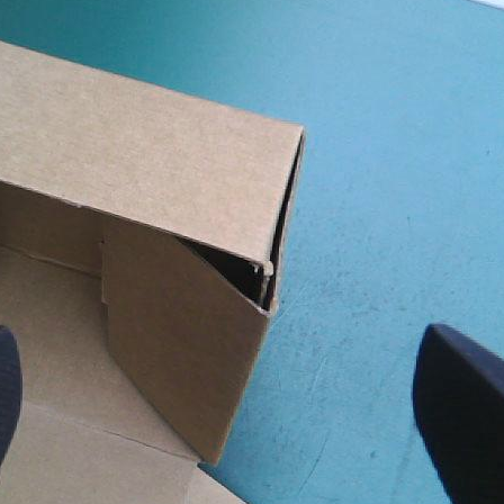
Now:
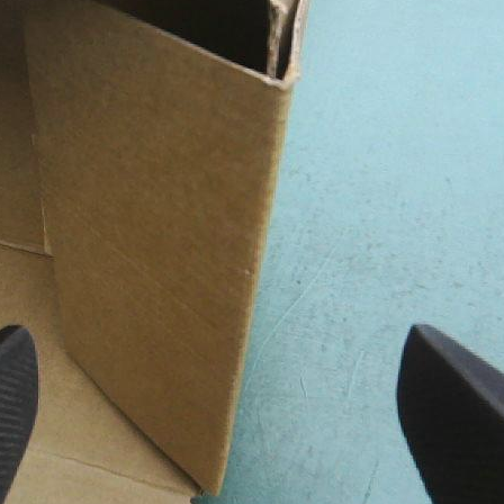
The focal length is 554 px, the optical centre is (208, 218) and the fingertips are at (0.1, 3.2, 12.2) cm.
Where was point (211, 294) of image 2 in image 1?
[220, 377]
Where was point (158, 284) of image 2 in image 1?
[185, 356]
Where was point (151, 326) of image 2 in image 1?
[178, 372]
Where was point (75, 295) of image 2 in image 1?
[124, 332]
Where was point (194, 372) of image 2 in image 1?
[204, 406]
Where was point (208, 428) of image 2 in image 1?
[210, 433]
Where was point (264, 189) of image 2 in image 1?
[254, 348]
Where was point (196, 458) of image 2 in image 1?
[202, 445]
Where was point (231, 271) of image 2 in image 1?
[233, 373]
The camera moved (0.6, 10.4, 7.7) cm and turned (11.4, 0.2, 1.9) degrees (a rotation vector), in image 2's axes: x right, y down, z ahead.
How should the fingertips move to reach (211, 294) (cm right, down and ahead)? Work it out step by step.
Same point in image 1: (220, 377)
Lens distortion: small
Corrected for the turn = (220, 377) rotated by (-11.4, -0.2, -1.9) degrees = (227, 505)
Shift in y = 505 - 294 = 211 px
Pixels from centre = 505 - 218 = 287 px
Depth = (focal length × move down - pixels from centre × move ahead) / shift = (554 × 10.4 - 287 × 7.7) / 211 = (5761.6 - 2209.9) / 211 = 3551.7 / 211 = 16.8 cm
Right of the camera = (x - centre x) × depth / focal length = (211 - 208) × 16.8 / 554 = 0.1 cm
Down from the camera = (y - centre y) × depth / focal length = (294 - 218) × 16.8 / 554 = 2.3 cm
Offset = (right, down, depth) - fingertips = (0.1, 2.3, 16.8) - (0.1, 3.2, 12.2) = (0.0, -0.9, 4.6) cm
Between the fingers? no
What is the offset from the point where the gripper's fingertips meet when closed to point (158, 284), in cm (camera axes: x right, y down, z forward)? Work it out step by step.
Same point in image 1: (185, 356)
Lens distortion: small
Corrected for the turn = (185, 356) rotated by (-11.4, -0.2, -1.9) degrees = (188, 482)
Shift in y = 482 - 284 = 198 px
Pixels from centre = 482 - 218 = 264 px
Depth = (focal length × move down - pixels from centre × move ahead) / shift = (554 × 10.4 - 264 × 7.7) / 198 = (5761.6 - 2032.8) / 198 = 3728.8 / 198 = 18.8 cm
Right of the camera = (x - centre x) × depth / focal length = (158 - 208) × 18.8 / 554 = -1.7 cm
Down from the camera = (y - centre y) × depth / focal length = (284 - 218) × 18.8 / 554 = 2.2 cm
Offset = (right, down, depth) - fingertips = (-1.7, 2.2, 18.8) - (0.1, 3.2, 12.2) = (-1.8, -1.0, 6.6) cm
Between the fingers? no
